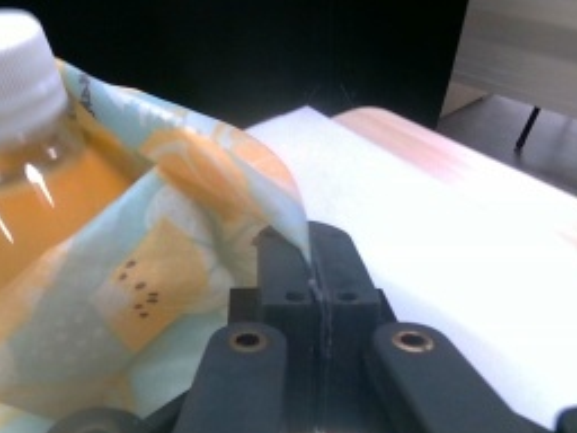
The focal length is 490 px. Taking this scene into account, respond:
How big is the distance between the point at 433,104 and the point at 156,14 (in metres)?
0.712

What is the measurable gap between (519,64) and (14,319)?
1.515 metres

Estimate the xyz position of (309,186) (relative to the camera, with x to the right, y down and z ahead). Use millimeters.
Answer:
(14, -21, 340)

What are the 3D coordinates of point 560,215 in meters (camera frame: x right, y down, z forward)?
(0.179, 0.000, 0.335)

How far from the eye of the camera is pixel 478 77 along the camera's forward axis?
1.481 metres

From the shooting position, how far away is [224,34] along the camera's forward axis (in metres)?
1.332

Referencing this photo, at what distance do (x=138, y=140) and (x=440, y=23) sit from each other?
1.143m

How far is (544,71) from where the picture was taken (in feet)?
4.358

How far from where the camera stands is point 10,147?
0.306 ft

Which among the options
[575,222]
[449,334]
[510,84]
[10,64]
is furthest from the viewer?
[510,84]

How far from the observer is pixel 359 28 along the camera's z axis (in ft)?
4.185

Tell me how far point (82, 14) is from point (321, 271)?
119.0cm

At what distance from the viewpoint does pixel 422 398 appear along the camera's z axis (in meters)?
0.060

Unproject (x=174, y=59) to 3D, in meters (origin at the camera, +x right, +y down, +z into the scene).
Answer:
(-0.298, -0.409, 1.271)

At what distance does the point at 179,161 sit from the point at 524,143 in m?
1.797

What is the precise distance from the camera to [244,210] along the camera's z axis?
0.376 feet

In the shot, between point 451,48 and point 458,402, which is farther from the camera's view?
point 451,48

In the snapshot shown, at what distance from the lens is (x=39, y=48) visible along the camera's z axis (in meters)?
0.096

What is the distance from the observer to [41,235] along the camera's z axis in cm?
8.5

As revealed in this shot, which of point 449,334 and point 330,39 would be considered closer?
point 449,334

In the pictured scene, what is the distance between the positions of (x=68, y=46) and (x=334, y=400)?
1202mm

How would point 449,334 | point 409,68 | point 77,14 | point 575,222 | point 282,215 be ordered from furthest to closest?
point 409,68 → point 77,14 → point 575,222 → point 449,334 → point 282,215
